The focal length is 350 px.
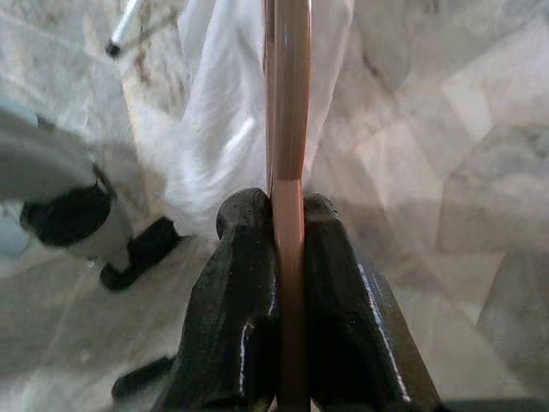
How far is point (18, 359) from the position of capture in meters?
0.64

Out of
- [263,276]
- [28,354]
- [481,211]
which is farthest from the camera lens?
[481,211]

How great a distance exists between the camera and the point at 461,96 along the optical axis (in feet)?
2.80

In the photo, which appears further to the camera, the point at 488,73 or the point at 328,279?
the point at 488,73

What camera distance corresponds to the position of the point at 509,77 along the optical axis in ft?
2.87

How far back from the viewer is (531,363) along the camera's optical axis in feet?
2.37

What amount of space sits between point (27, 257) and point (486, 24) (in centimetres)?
122.5

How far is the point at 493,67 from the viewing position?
88.0 centimetres

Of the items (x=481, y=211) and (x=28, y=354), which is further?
(x=481, y=211)

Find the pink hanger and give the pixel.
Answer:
[286, 103]

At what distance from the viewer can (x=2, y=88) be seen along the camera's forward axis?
80.8 cm

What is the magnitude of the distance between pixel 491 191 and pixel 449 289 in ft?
0.83

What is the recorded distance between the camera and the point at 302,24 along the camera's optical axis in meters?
0.07

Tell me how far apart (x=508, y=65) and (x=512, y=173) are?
0.29 meters

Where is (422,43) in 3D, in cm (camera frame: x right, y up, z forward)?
(38.0, 41.1, 89.3)

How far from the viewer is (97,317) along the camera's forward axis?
66.1 centimetres

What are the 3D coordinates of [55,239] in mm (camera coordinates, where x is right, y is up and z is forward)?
(-226, -39, 354)

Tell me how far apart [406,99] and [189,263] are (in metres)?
0.64
